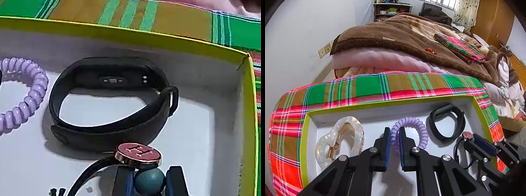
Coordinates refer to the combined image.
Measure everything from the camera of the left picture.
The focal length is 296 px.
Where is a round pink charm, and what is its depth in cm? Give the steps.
Position in the image: (138, 153)
Edge pixels: (116, 151), (161, 160)
Span in the image = √((161 - 116)² + (160 - 151)²) = 46 px
True span ≈ 1.9 cm
Depth = focal length × true span / span in the image = 296 × 1.9 / 46 = 12.2 cm
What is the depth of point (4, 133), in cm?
15.0
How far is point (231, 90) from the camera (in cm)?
15.8
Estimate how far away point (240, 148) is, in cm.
12.7
